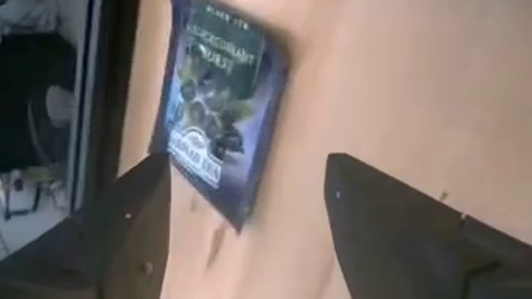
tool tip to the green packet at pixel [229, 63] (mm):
77
